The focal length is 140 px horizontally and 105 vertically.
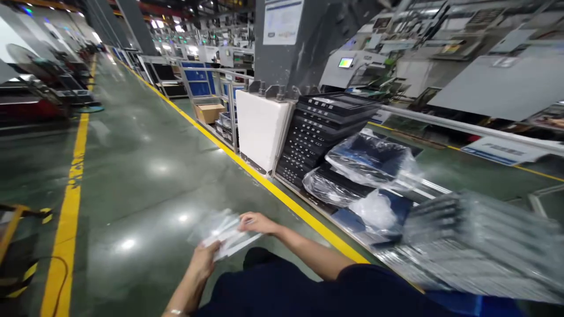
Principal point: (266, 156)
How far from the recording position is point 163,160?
163.5 centimetres

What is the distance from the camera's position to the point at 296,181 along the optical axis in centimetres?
141.3

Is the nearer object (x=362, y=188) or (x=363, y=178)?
(x=363, y=178)

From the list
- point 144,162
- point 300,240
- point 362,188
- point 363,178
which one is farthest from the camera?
point 144,162

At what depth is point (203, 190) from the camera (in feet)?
4.838

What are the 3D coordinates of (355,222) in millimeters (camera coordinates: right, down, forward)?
(691, 679, 1078)

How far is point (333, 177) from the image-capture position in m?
0.986

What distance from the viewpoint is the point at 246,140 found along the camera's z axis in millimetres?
1594

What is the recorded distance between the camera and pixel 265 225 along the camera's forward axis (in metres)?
0.410

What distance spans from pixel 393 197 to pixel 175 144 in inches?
103.33

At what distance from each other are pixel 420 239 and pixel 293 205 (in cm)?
90.5

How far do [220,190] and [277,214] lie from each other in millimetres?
687

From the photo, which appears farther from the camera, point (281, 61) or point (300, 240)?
point (281, 61)

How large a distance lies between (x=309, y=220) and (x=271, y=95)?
151.6 cm

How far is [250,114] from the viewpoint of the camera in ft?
3.972

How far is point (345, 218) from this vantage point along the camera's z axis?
113.3 centimetres

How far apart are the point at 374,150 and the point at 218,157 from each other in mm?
1797

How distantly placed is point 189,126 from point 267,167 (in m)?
1.982

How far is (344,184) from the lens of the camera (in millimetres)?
950

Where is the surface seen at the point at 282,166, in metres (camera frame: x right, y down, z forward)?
(0.157, 0.136, 1.439)

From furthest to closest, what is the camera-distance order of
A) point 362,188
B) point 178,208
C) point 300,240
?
1. point 178,208
2. point 362,188
3. point 300,240

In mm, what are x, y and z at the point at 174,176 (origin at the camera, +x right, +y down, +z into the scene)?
(-988, 285, 1484)
